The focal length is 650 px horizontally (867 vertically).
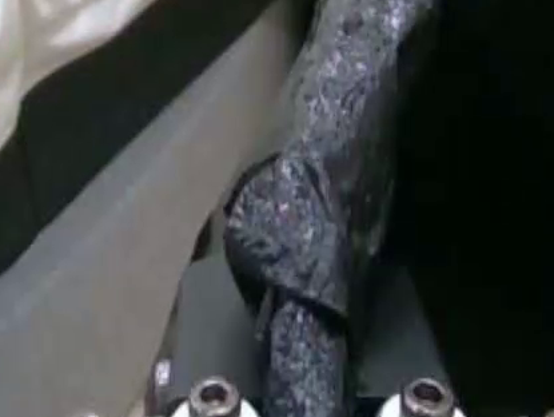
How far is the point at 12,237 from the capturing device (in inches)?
20.74

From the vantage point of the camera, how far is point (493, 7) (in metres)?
0.15

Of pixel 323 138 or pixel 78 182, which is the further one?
pixel 78 182

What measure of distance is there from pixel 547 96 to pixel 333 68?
0.258ft

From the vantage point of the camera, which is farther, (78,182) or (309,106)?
(78,182)

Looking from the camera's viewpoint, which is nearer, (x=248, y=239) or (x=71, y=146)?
(x=248, y=239)

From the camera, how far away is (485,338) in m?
0.20

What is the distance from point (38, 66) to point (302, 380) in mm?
444

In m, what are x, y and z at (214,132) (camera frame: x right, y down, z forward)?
(-0.080, -0.071, 0.821)

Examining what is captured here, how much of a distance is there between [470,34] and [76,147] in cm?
48.8

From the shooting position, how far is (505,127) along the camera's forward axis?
172 millimetres

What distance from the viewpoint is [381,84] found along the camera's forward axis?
0.12 metres

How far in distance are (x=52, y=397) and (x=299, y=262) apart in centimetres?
52.0

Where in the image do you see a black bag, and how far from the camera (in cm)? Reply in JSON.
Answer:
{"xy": [330, 194], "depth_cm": 10.9}

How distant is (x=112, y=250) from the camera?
2.058 ft

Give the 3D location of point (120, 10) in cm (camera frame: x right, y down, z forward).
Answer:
(-13.6, -12.8, 56.0)

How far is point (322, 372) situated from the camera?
0.10 metres

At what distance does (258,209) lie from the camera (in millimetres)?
109
